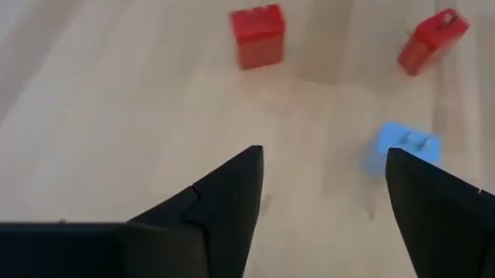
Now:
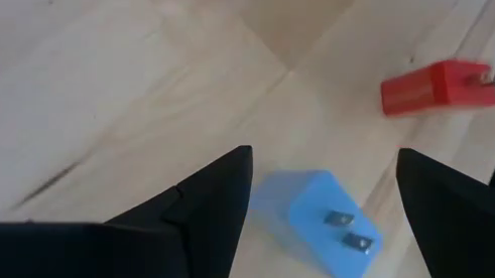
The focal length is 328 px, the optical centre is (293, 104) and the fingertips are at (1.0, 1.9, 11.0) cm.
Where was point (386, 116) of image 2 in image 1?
[413, 74]
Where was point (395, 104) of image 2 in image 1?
[412, 65]
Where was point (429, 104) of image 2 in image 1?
[428, 54]
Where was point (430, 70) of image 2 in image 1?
[415, 35]
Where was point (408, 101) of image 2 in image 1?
[417, 59]
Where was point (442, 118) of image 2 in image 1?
[451, 53]
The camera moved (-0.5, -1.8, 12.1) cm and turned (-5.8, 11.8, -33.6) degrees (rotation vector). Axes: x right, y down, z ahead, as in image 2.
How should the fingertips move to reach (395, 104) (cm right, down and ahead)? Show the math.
In image 1: (412, 65)
Lens distortion: small
Corrected for the turn = (412, 65) rotated by (5.8, -11.8, 33.6) degrees = (355, 86)
Disparity in x = 355 - 395 = -40 px
Pixels from centre = 355 - 293 = 62 px
Depth = (focal length * move right - pixels from centre * move ahead) / disparity = (328 * (-0.5) - 62 * 12.1) / (-40) = (-164 - 750.2) / (-40) = -914.2 / (-40) = 22.9 cm
Right of the camera = (x - centre x) * depth / focal length = (395 - 293) * 22.9 / 328 = 7.1 cm
Down from the camera = (y - centre y) * depth / focal length = (104 - 104) * 22.9 / 328 = 0.0 cm
From the fingertips = (right, down, depth) - fingertips = (7.1, 0.0, 22.9) - (1.0, 1.9, 11.0) = (6.1, -1.9, 11.9) cm
Between the fingers? no
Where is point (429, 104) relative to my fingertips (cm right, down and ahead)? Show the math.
In image 1: (428, 54)
Lens distortion: small
Corrected for the turn = (428, 54) rotated by (5.8, -11.8, 33.6) degrees = (372, 86)
Disparity in x = 372 - 429 = -57 px
Pixels from centre = 372 - 293 = 79 px
Depth = (focal length * move right - pixels from centre * move ahead) / disparity = (328 * (-0.5) - 79 * 12.1) / (-57) = (-164 - 955.9) / (-57) = -1119.9 / (-57) = 19.6 cm
Right of the camera = (x - centre x) * depth / focal length = (429 - 293) * 19.6 / 328 = 8.1 cm
Down from the camera = (y - centre y) * depth / focal length = (104 - 104) * 19.6 / 328 = 0.0 cm
From the fingertips = (right, down, depth) - fingertips = (8.1, 0.0, 19.6) - (1.0, 1.9, 11.0) = (7.1, -1.9, 8.6) cm
Between the fingers? no
